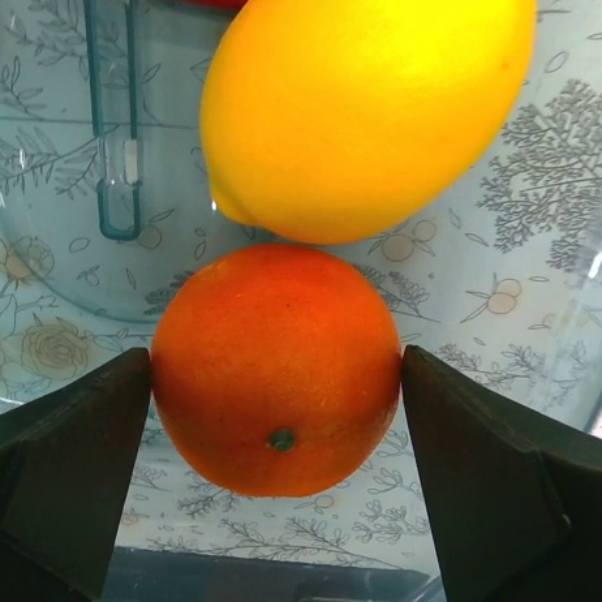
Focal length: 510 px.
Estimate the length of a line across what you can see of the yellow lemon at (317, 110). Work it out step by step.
Actual span ≈ 7.0 cm
Edge pixels: (201, 110), (510, 110)
Span in the image = 510 - 201 = 309 px
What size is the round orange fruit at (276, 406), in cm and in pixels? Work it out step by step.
Actual span ≈ 6.9 cm
Edge pixels: (276, 244), (276, 495)
Span in the image = 495 - 244 = 251 px
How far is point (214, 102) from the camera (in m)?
0.12
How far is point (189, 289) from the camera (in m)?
0.14
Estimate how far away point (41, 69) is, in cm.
15.7
